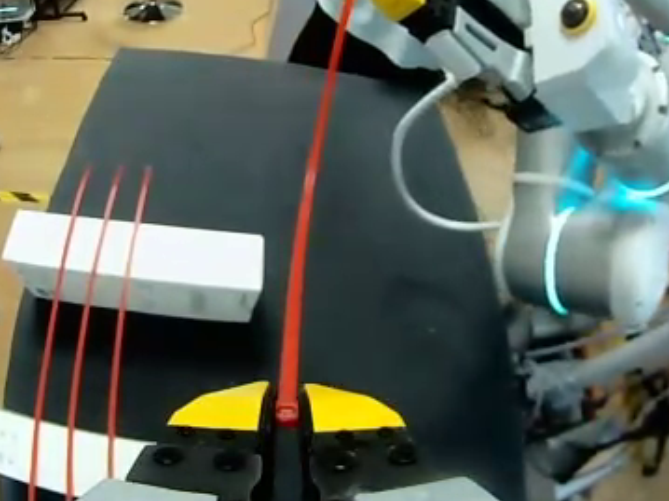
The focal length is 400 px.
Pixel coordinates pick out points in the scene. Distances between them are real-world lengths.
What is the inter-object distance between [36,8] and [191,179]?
2.348 m

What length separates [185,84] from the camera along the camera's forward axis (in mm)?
628

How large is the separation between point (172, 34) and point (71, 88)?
2.228 feet

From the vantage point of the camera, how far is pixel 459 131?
2142 millimetres

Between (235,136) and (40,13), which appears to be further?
(40,13)

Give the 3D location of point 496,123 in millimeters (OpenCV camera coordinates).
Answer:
(1074, -796, 2329)

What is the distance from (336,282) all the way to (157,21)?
2180mm

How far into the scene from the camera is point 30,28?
1.567 metres

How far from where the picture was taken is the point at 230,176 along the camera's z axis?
0.563 metres

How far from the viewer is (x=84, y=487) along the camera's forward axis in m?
0.238

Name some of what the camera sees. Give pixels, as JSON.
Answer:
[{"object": "red tape", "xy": [308, 194]}]

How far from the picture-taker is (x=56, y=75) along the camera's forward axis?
1480 mm

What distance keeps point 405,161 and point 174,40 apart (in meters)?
1.796

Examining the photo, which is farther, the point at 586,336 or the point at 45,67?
the point at 45,67

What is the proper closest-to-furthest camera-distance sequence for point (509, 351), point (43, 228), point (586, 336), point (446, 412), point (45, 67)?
1. point (43, 228)
2. point (446, 412)
3. point (509, 351)
4. point (586, 336)
5. point (45, 67)

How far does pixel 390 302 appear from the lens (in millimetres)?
545

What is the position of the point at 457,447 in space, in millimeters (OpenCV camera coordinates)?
(171, 268, 470)

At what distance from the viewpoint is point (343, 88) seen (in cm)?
74.6
